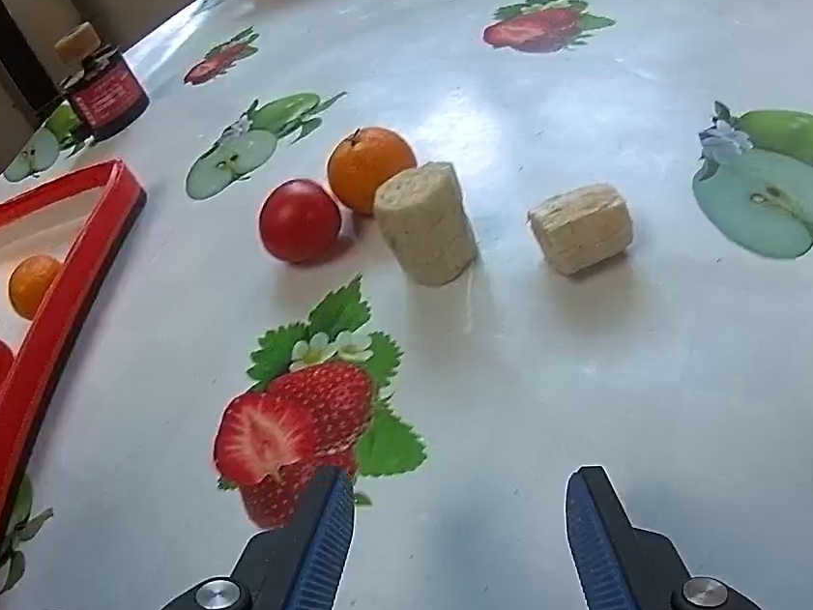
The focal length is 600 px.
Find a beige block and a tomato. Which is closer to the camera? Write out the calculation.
Beige block: pixel (581, 230), depth ≈ 17.5 cm
Tomato: pixel (301, 220), depth ≈ 21.2 cm
Depths: 17.5 < 21.2
Closer: beige block
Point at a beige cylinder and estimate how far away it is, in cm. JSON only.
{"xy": [426, 228], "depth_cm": 18.3}
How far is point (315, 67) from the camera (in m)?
0.35
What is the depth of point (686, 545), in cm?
13.1
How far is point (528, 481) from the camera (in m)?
0.15
